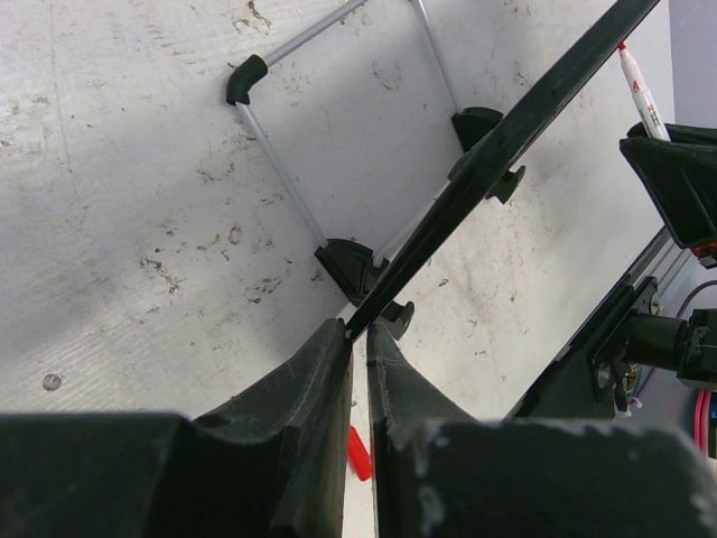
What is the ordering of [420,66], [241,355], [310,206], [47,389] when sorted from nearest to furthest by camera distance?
1. [47,389]
2. [241,355]
3. [310,206]
4. [420,66]

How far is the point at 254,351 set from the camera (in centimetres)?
25.5

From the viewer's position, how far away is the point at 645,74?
558 millimetres

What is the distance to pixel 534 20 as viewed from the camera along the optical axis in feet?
1.30

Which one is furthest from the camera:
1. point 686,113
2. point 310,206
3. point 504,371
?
point 686,113

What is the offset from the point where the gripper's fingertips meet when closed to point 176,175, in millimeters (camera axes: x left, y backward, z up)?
(81, -71, 61)

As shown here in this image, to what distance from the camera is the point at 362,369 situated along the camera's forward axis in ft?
1.01

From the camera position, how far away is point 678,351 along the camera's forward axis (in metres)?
0.51

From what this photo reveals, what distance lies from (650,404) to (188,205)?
25.00 inches

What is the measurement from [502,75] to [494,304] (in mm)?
181

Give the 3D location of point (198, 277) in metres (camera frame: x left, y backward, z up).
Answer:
(0.076, -0.232, -0.004)

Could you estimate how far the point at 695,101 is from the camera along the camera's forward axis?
0.67 metres

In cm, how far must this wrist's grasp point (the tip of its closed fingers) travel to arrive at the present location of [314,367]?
4.8

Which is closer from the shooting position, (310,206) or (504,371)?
(310,206)

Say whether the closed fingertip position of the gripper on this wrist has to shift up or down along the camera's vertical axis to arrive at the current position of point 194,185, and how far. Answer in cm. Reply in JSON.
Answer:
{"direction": "up", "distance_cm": 5.7}

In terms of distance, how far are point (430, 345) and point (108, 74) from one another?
0.831ft

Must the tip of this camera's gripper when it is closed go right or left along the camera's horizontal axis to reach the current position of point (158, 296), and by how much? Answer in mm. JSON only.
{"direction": "left", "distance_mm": 89}

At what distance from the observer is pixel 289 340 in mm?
269

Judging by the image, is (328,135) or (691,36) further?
(691,36)

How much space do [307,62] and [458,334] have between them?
0.722ft

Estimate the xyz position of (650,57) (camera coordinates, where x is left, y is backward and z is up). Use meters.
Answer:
(-0.345, -0.560, 0.249)

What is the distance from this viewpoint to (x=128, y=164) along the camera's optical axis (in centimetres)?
20.7

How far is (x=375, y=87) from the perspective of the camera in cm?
29.2

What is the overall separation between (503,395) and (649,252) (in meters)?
0.34

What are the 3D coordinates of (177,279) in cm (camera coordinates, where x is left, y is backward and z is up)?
(8.3, -22.5, -0.5)

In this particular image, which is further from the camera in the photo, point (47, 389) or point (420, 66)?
point (420, 66)

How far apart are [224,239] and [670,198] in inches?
10.92
